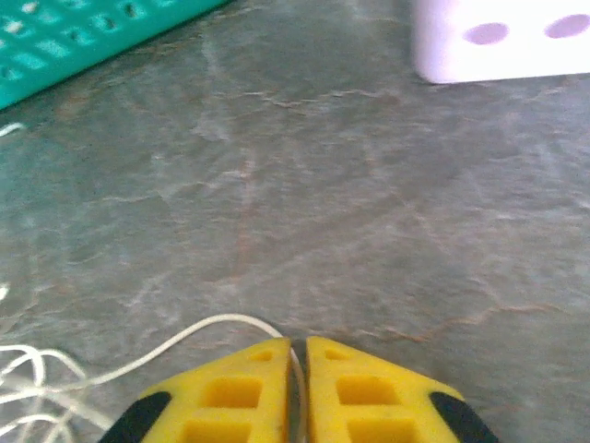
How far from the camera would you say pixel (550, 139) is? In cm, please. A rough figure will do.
9 centimetres, roughly.

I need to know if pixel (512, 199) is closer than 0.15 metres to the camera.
yes

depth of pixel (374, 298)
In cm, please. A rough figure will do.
Maybe 9 centimetres.

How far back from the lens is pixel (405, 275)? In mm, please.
94 millimetres.

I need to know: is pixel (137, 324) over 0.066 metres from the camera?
yes

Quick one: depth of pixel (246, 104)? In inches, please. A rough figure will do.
The camera is 5 inches from pixel (246, 104).

